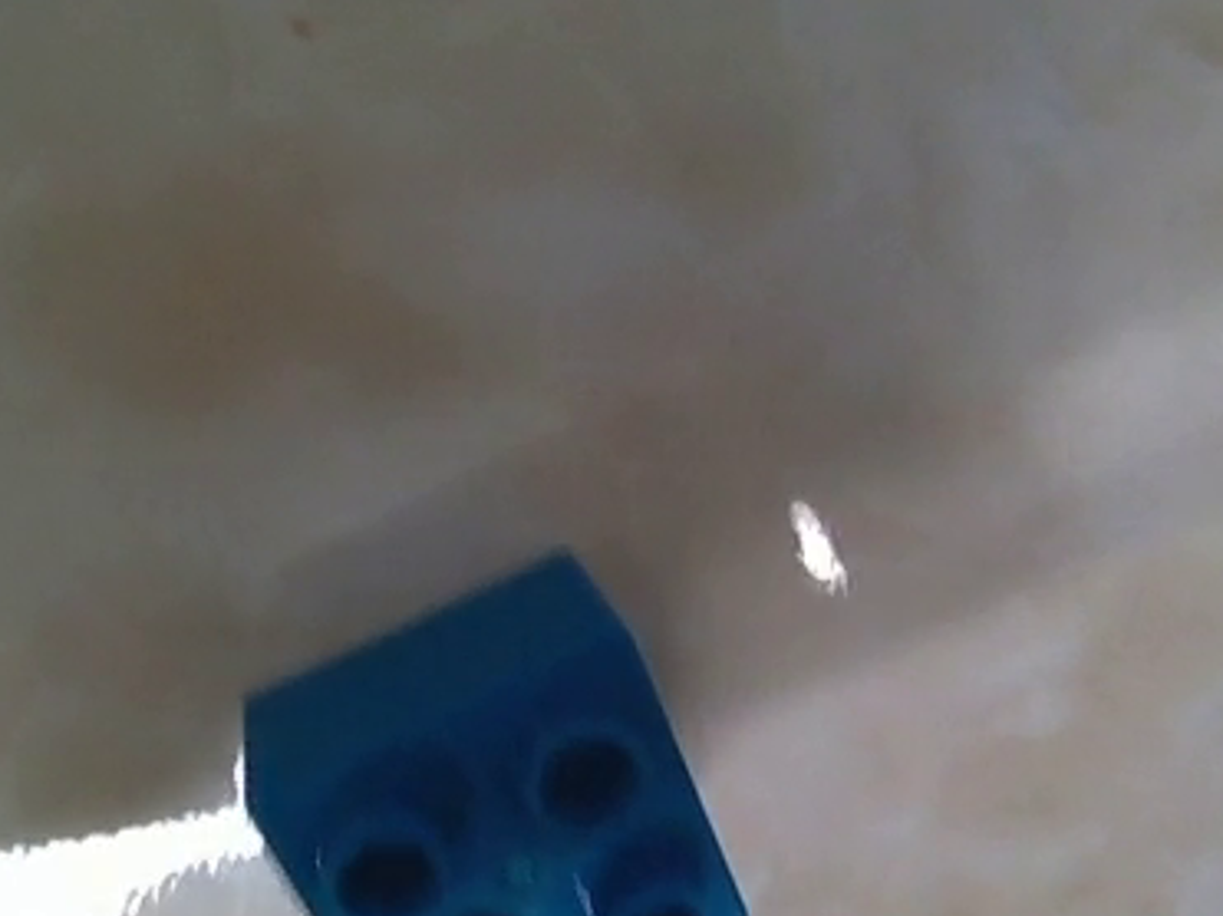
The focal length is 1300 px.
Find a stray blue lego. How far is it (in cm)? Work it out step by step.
Position in the image: (489, 822)
Edge pixels: (307, 913), (674, 742)
Apparent span = √((674 − 307)² + (913 − 742)²) = 405 px
Real span ≈ 3.0 cm
Depth = focal length × real span ÷ apparent span = 1300 × 3.0 ÷ 405 = 9.6 cm
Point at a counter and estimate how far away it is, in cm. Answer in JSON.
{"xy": [1175, 327], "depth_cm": 12.2}
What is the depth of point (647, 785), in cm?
9.7
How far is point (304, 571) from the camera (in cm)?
10.8
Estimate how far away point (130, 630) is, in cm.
10.6
